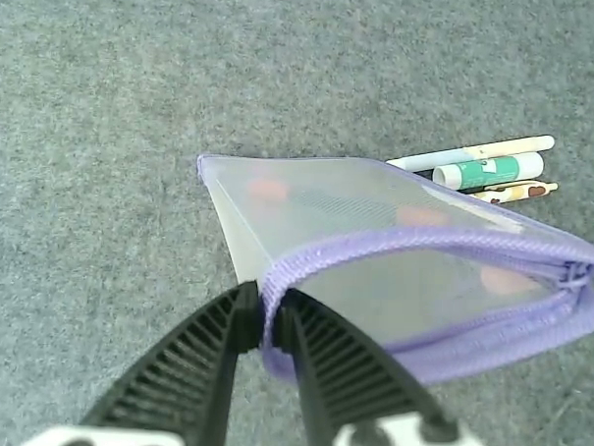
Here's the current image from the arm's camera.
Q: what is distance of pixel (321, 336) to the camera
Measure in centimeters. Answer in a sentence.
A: Pixel (321, 336) sits about 10.5 cm away.
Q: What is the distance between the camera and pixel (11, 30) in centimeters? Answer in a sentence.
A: It's roughly 30.7 cm from the lens.
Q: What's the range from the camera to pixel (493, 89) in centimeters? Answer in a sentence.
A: I'd estimate 36.6 cm.
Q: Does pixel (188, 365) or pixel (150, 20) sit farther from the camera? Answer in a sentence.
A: Pixel (150, 20) is further away.
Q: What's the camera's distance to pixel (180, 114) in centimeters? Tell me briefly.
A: Maybe 31.7 cm.
